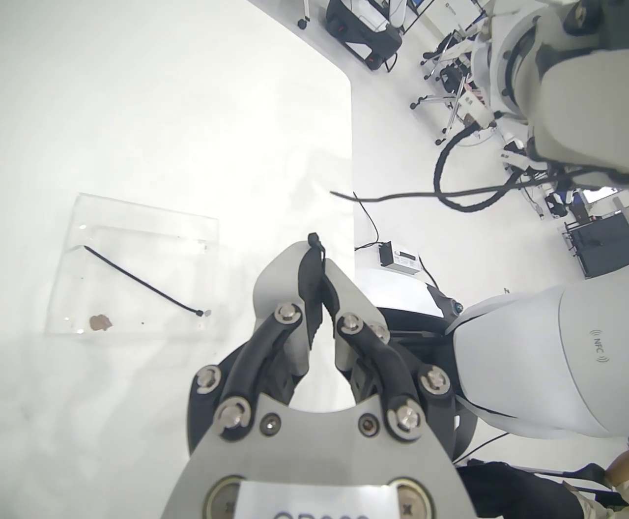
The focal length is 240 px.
Which one is farther, camera-wise: pixel 384,376 or the small brown scrap at 100,321?
1: the small brown scrap at 100,321
2: pixel 384,376
1: the small brown scrap at 100,321
Is the camera closer to pixel 291,216 than to pixel 71,190?
1: Yes
2: No
2: No
Is pixel 459,18 in excess of 700 cm from the lens?
1: Yes
2: No
2: No
How far away from the viewer does pixel 495,375 sit?
1: 247.5 cm
2: 128.3 cm
3: 34.5 cm
4: 66.5 cm
3: 34.5 cm
Let me know the depth of pixel 95,309.
1: 8.7 cm
2: 4.7 cm
3: 16.2 cm
3: 16.2 cm
